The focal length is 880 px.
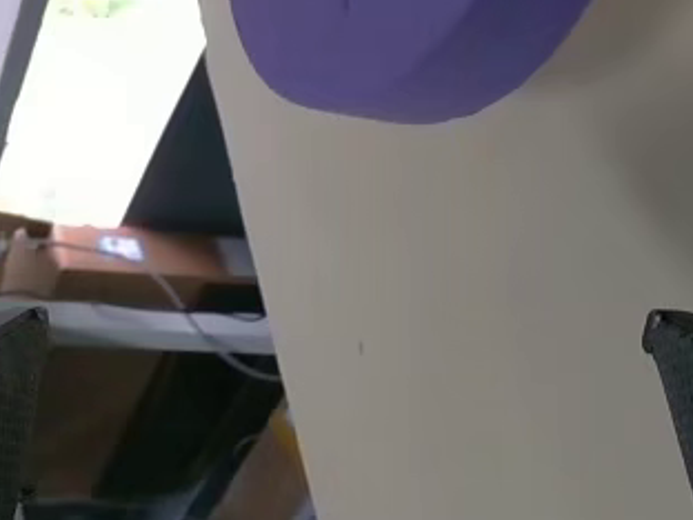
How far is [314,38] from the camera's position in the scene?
188 millimetres

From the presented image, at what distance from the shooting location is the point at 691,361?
3.76 inches

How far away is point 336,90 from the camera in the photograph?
18.2cm

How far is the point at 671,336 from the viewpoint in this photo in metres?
0.100

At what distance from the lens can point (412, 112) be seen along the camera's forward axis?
0.593ft

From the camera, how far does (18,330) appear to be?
9.0 cm
